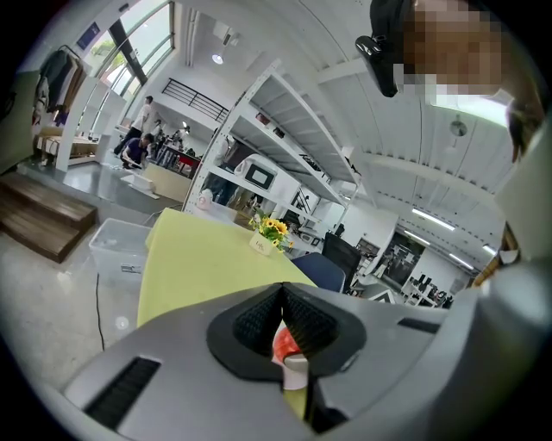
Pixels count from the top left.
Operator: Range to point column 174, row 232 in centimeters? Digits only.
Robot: 39
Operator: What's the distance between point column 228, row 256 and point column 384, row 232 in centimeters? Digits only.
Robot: 555
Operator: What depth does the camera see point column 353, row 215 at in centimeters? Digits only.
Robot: 494
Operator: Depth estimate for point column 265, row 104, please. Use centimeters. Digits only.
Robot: 109
